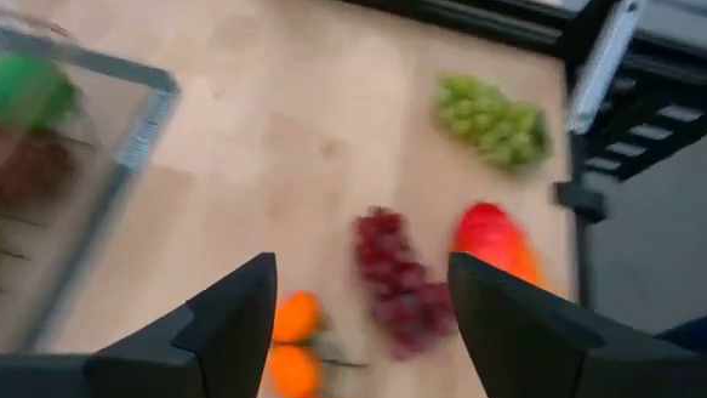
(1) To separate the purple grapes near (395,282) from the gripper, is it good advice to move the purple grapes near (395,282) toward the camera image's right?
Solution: yes
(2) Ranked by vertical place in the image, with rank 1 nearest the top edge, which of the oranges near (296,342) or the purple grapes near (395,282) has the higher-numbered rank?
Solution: the oranges
